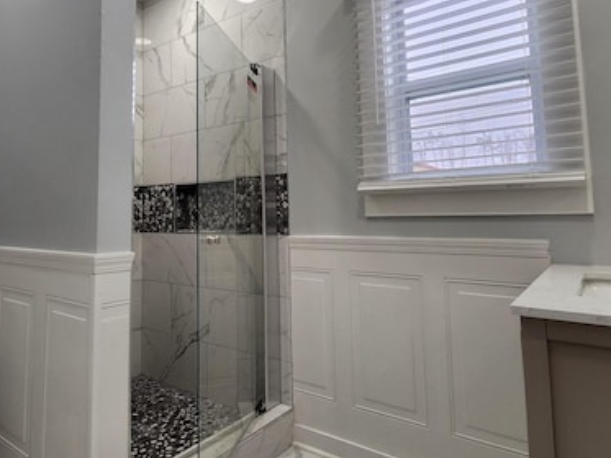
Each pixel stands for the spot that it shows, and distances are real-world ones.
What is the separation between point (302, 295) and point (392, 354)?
18.6 inches

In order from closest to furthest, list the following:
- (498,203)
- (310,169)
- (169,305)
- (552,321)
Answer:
(552,321) < (498,203) < (310,169) < (169,305)

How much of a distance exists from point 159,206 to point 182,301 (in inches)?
25.3

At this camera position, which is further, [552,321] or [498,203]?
[498,203]

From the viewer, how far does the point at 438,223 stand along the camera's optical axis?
1791 mm

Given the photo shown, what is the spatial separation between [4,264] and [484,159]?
1.87 metres

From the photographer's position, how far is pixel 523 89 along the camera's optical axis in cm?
159

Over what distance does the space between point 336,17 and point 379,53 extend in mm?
306

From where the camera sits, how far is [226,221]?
178cm

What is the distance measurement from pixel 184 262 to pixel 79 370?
1150 millimetres

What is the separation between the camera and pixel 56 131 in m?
1.46

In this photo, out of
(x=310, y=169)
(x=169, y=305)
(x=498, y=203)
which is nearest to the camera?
(x=498, y=203)

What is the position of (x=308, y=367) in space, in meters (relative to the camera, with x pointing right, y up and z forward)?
(0.00, -0.62, 2.15)

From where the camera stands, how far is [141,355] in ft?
8.89

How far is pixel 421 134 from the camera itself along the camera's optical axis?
178 cm

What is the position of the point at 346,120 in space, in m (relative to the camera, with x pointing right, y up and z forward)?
(0.18, 0.50, 1.98)

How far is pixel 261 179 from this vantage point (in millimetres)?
2126

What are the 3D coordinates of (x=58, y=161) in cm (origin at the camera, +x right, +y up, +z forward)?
(-86, 24, 146)

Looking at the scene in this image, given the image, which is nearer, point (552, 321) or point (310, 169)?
point (552, 321)

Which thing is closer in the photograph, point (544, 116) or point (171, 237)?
point (544, 116)

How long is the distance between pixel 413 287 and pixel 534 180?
594mm

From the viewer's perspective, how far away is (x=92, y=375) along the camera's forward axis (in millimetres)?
1322

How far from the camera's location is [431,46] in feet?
5.71
